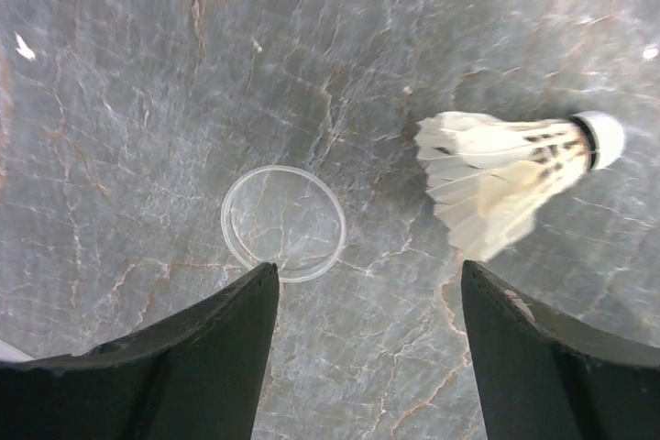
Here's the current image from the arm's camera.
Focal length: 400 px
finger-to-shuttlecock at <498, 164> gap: 6.1 cm.
